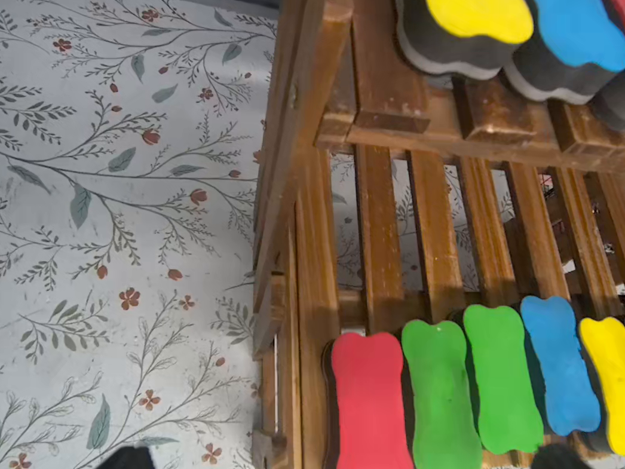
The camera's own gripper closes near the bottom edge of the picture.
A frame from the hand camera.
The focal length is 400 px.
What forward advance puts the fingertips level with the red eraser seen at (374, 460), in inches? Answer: It's 2.1 in.
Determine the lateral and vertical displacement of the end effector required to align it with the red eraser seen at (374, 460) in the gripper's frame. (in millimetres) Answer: It's 17 mm right and 74 mm down in the gripper's frame.
